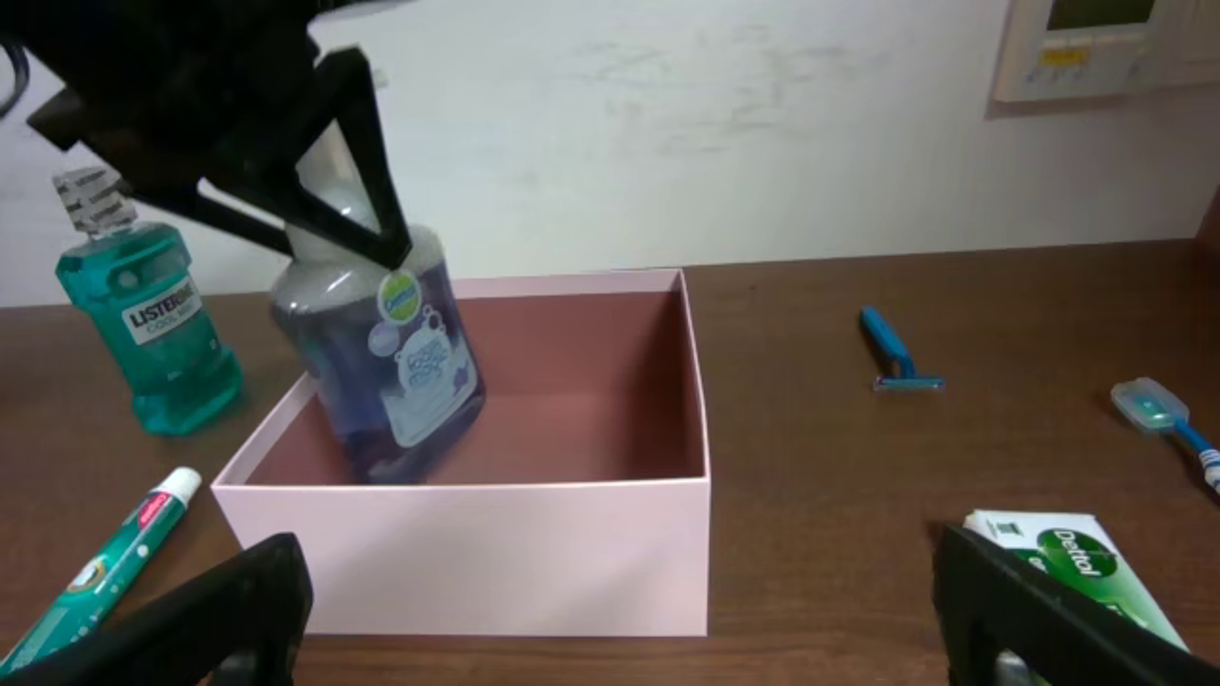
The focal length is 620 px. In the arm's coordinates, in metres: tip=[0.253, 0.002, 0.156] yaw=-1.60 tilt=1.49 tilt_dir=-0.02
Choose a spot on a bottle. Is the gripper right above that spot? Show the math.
Bottle: pixel (376, 363)
Going straight down, the gripper lands: below the picture
Error right in the picture: about -0.105 m
Error up in the picture: about 0.164 m
Picture right, in the arm's axes = (cos(yaw), sin(yaw)) = (cos(-1.60), sin(-1.60)) = (-0.029, -1.000)
Picture up, in the arm's axes = (-sin(yaw), cos(yaw)) = (1.000, -0.029)
Move = error right * picture right + error up * picture up = -0.105 * (-0.029, -1.000) + 0.164 * (1.000, -0.029) = (0.167, 0.100) m
Goal = tip + move = (0.253, 0.002) + (0.167, 0.100) = (0.420, 0.102) m
Length of the move = sqrt(0.167^2 + 0.100^2) = 0.195 m
Lined up (within 0.02 m)? 0.195 >= 0.02, so no
